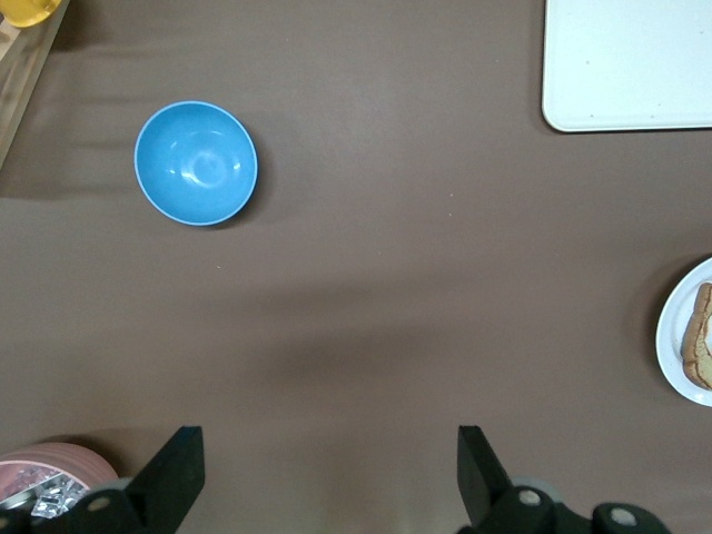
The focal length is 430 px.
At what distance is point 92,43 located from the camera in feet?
1.633

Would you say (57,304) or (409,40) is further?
(57,304)

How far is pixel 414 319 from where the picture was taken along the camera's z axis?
575 millimetres

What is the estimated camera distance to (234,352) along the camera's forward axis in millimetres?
573

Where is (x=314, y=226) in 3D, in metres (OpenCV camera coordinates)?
(-0.057, -0.058, 0.547)

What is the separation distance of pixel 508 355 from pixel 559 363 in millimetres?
73

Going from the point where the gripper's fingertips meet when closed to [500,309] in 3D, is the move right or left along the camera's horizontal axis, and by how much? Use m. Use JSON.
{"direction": "right", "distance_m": 0.199}

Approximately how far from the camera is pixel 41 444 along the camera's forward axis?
56.7cm

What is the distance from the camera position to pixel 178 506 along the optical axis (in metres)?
0.130

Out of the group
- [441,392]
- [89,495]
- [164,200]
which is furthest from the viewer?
[441,392]

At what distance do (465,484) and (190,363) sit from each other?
509 millimetres

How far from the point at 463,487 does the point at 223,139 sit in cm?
47.6

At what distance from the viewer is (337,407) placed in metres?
0.594

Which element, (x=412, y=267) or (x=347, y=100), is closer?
(x=347, y=100)

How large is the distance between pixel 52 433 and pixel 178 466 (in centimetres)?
60.5

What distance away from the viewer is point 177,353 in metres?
0.570

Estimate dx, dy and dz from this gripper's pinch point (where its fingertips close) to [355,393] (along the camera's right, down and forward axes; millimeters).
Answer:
(5, 104, 426)

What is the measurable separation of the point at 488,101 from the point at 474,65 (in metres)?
0.047

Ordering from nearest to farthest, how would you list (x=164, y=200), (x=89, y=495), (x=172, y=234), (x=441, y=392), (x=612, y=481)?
(x=89, y=495) < (x=164, y=200) < (x=172, y=234) < (x=441, y=392) < (x=612, y=481)

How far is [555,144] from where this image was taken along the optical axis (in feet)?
1.774

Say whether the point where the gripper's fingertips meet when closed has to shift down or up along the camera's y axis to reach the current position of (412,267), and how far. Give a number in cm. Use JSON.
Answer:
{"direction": "up", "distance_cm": 6.8}

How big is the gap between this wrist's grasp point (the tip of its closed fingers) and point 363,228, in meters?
0.403

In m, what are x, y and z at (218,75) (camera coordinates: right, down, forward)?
(-0.168, -0.234, 0.509)

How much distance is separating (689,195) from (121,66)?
729 mm

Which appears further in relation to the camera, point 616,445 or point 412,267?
point 616,445

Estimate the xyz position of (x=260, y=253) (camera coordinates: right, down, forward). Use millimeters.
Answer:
(-126, -24, 550)

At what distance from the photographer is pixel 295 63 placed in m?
0.511
